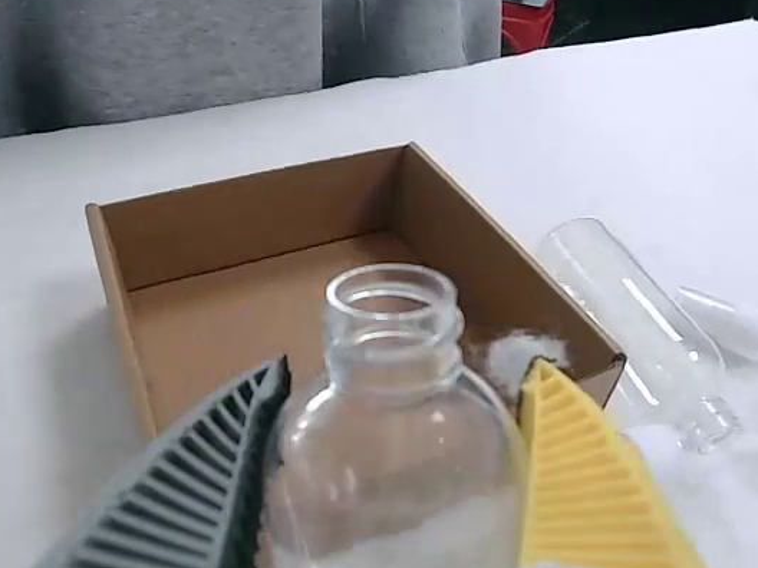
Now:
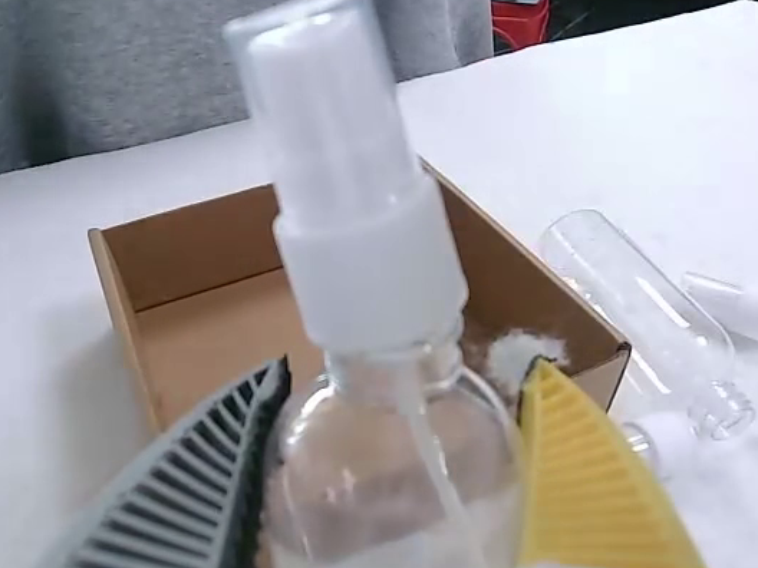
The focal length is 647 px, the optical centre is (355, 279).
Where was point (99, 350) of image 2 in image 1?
[90, 325]
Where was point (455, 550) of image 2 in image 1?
moved
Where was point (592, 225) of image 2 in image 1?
[590, 233]
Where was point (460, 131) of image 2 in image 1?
[463, 129]
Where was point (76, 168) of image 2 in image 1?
[73, 138]
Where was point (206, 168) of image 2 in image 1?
[205, 148]
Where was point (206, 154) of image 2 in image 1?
[206, 133]
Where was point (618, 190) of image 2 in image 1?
[617, 199]
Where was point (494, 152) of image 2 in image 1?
[497, 153]
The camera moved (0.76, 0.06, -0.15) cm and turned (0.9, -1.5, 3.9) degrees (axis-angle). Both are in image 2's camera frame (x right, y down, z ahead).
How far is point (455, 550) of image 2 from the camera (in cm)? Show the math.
In image 1: it moved, so can't triangulate
Depth by eye ≈ 10.1 cm
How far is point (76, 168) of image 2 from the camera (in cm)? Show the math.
In image 1: (73, 138)
Lens distortion: small
Without the rotation = (73, 138) rotated by (-0.9, 1.5, -3.9) degrees = (85, 169)
Disparity in x = 85 - 76 = 9 px, too small to triangulate
Depth by eye ≈ 46.7 cm
